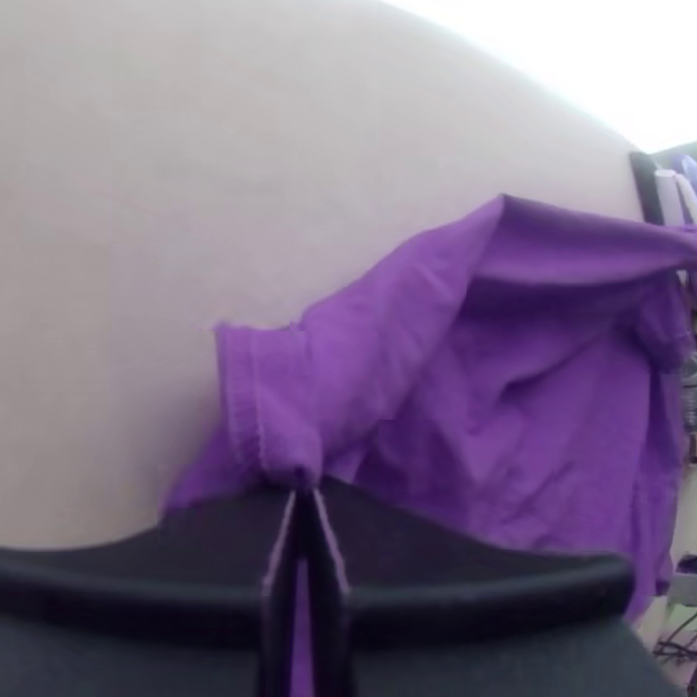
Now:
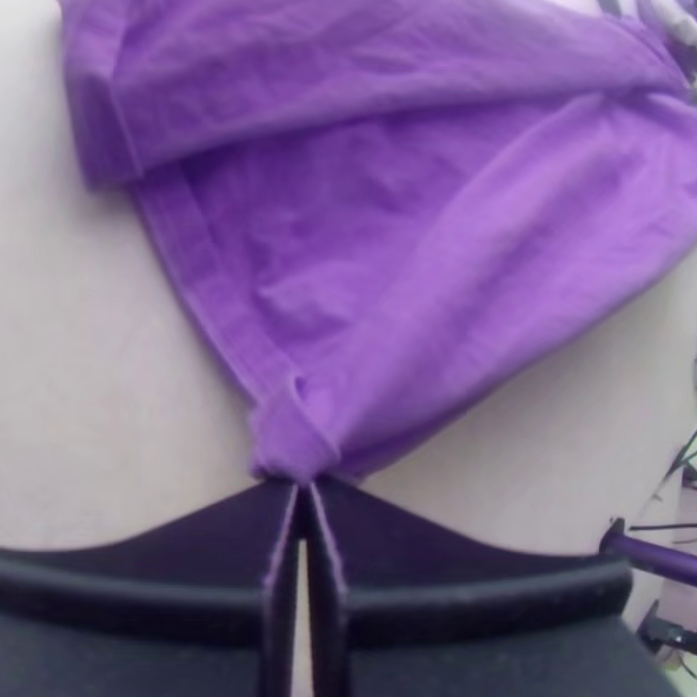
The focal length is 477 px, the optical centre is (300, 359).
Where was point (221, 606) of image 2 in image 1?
on the gripper
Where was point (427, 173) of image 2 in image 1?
hidden
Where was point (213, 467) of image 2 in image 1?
out of view
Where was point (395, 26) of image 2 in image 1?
[522, 496]
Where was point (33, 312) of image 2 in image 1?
out of view
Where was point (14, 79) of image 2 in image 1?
hidden
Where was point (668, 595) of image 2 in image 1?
out of view
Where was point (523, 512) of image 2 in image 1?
out of view
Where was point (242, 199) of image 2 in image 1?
out of view
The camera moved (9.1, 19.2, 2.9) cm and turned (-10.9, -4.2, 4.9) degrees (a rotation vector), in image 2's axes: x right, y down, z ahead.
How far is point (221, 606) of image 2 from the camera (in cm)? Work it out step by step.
Same point in image 1: it moves with the camera, so can't triangulate
Depth ≈ 3.7 cm
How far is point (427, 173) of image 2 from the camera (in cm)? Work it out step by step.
Same point in image 1: hidden, so can't triangulate
Depth ≈ 20.9 cm
